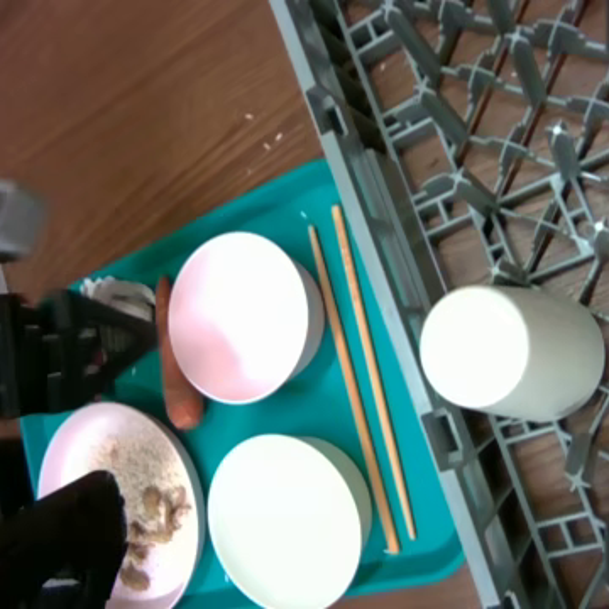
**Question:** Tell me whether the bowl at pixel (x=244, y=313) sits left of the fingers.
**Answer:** Yes.

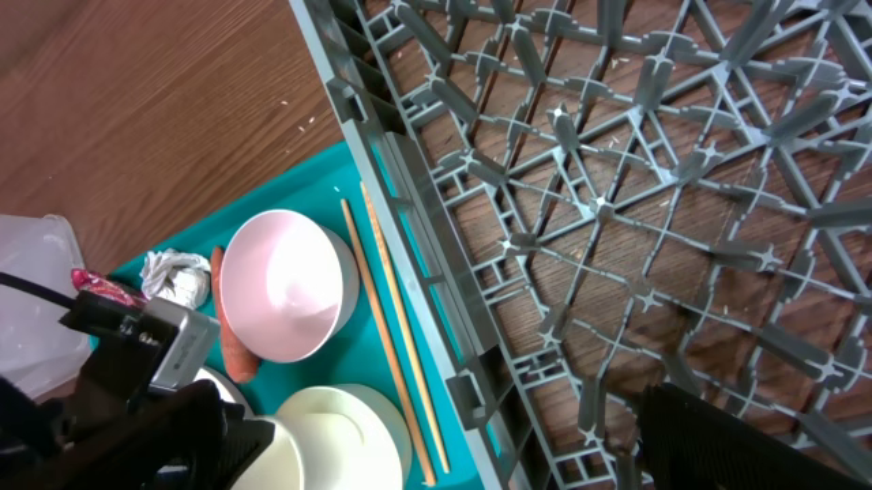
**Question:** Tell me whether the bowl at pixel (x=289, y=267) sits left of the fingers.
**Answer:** Yes.

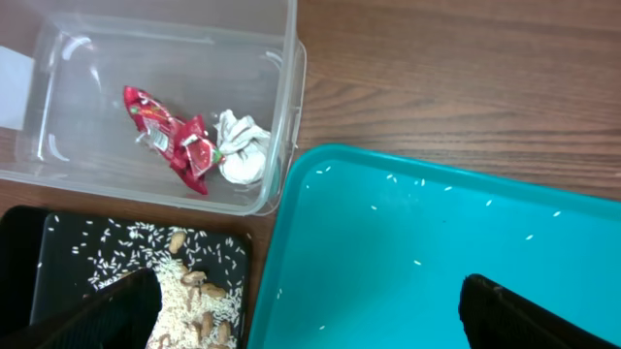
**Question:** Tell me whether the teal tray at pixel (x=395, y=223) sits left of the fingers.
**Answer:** No.

